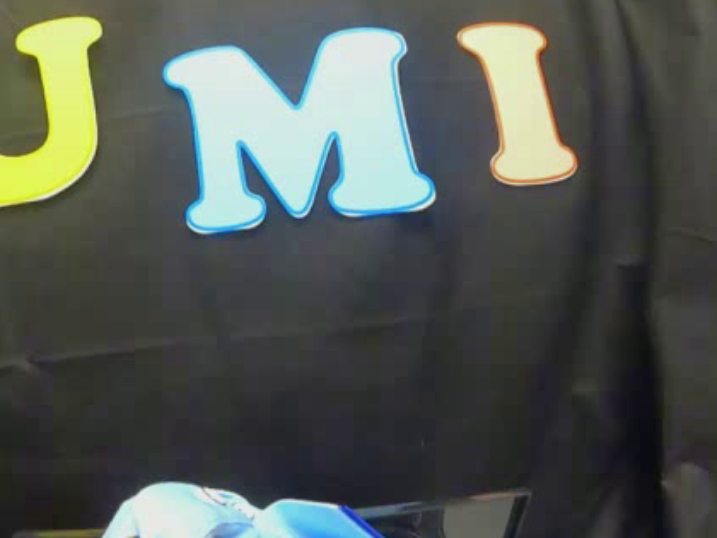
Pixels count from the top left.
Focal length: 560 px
Of the two, the black cloth wall at x=163, y=330 and the surface at x=608, y=337, the farther is the surface at x=608, y=337.
Of the two, the surface at x=108, y=11 and the surface at x=594, y=509, the farther is the surface at x=594, y=509.
The distance from the camera to the surface at x=424, y=38 comes out to 80.3 centimetres.
In this image, the depth of the surface at x=294, y=320 is roughly 83.3 centimetres.
In camera coordinates, the surface at x=137, y=410 has a depth of 80.4 centimetres.
The camera is separated from the surface at x=86, y=135 by 72.5 centimetres.
The Euclidean distance from the surface at x=294, y=320 to the black cloth wall at x=163, y=330 measures 20.0 centimetres.
